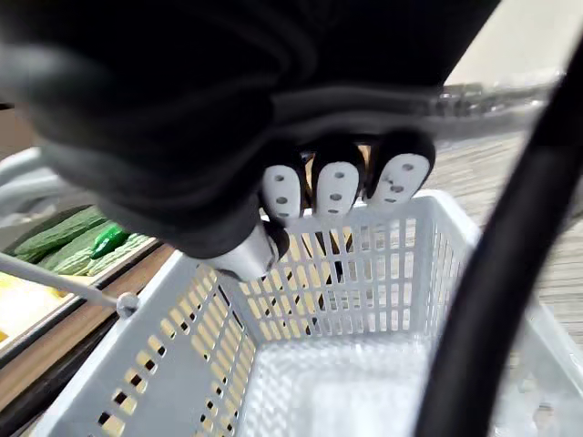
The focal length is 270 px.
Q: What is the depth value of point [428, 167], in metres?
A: ~0.080 m
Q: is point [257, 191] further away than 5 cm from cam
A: Yes
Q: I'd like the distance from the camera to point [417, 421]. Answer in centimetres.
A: ~5.3 cm
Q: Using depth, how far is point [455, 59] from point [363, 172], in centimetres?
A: ~3.4 cm
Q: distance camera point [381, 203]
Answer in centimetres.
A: ~9.7 cm
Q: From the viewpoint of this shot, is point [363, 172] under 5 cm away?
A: No
